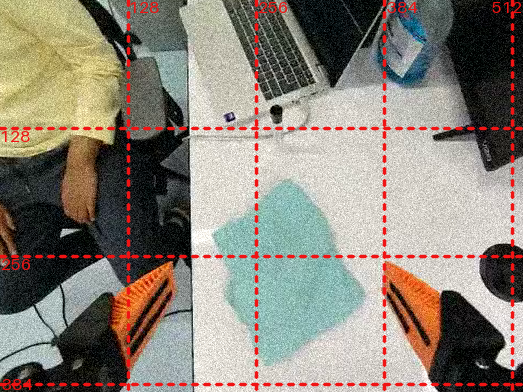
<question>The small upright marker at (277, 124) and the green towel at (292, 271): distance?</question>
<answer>22.7 centimeters</answer>
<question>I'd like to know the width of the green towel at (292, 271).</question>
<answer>19.3 centimeters</answer>
